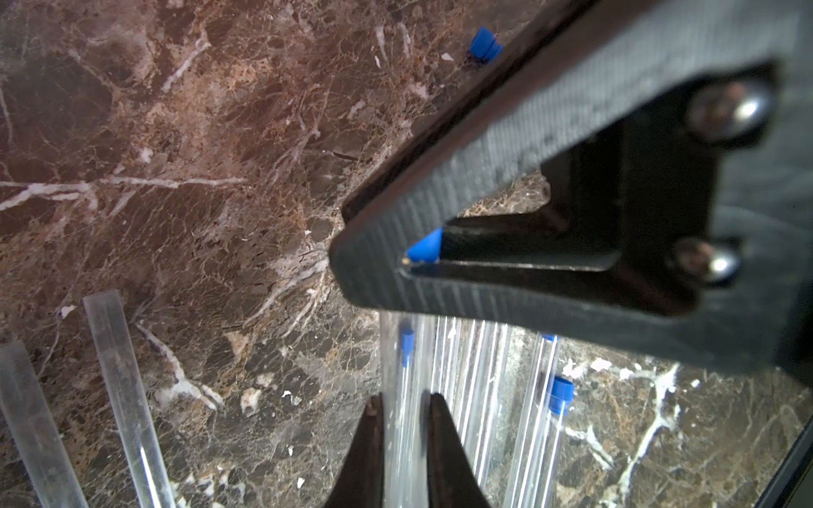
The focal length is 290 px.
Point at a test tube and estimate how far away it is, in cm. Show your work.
Position in the image: (103, 305)
Edge pixels: (112, 407), (146, 398)
Span in the image = sqrt((146 - 112)^2 + (407 - 398)^2) = 35 px
Actual span: about 2.1 cm
Depth = focal length * actual span / span in the image = 290 * 2.1 / 35 = 17.4 cm
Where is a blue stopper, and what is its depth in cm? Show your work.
Position in the image: (563, 388)
Edge pixels: (560, 414), (564, 379)
Span in the image = sqrt((564 - 560)^2 + (414 - 379)^2) = 35 px
Actual span: about 2.2 cm
Depth = focal length * actual span / span in the image = 290 * 2.2 / 35 = 18.2 cm
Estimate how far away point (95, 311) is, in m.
0.17
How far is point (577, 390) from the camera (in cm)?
20.3
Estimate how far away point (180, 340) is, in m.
0.18
